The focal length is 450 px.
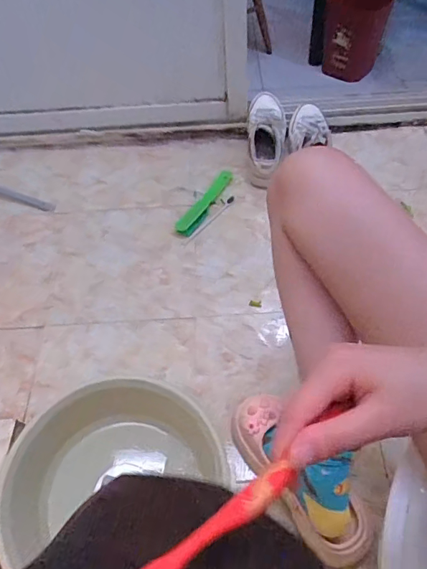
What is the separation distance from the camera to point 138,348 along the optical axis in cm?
85.0

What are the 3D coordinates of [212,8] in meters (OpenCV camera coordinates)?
(-0.002, -0.571, 0.904)

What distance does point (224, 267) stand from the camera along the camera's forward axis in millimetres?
948

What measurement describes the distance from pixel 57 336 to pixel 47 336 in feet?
0.06

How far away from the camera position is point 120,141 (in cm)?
115.6

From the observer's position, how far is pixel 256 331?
87.1cm

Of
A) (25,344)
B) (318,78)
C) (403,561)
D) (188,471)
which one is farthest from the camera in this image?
(318,78)

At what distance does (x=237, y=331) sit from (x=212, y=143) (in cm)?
56.4

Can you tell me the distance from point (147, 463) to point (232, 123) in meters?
0.83

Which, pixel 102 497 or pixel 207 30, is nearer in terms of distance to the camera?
pixel 102 497

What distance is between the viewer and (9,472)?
63.9 centimetres

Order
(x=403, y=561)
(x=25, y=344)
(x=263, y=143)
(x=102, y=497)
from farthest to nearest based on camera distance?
(x=263, y=143) → (x=25, y=344) → (x=403, y=561) → (x=102, y=497)

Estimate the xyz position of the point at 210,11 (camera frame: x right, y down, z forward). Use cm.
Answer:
(-0.6, -56.8, 90.9)

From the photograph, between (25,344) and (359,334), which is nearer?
(359,334)

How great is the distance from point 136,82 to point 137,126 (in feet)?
0.39

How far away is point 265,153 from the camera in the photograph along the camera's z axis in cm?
104.8

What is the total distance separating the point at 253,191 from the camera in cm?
104.4

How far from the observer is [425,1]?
6.844 feet

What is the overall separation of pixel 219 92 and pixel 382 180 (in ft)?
1.47

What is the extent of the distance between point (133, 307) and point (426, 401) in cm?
72.1

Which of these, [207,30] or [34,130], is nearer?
[207,30]

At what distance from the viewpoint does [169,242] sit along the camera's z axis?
3.215 ft

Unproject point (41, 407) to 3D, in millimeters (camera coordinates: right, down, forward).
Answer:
(-298, 212, 812)
